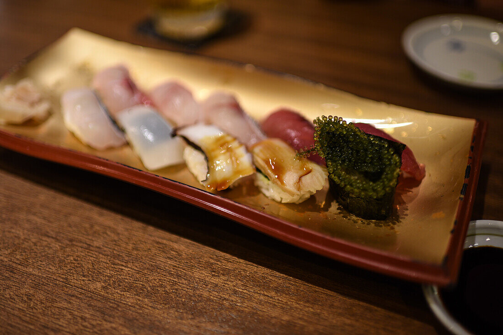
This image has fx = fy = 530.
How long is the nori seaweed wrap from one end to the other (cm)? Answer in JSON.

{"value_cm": 5.7}

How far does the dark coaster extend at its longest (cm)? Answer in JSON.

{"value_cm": 10.0}

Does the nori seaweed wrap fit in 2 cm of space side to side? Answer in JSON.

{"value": false}

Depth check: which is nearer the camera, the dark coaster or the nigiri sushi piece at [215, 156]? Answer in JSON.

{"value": "nigiri sushi piece"}

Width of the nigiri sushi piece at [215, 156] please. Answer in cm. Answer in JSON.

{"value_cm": 2.9}

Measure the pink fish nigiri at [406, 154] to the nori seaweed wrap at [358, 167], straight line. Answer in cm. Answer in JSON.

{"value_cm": 3.6}

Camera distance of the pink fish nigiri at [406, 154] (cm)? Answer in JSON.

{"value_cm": 27.8}

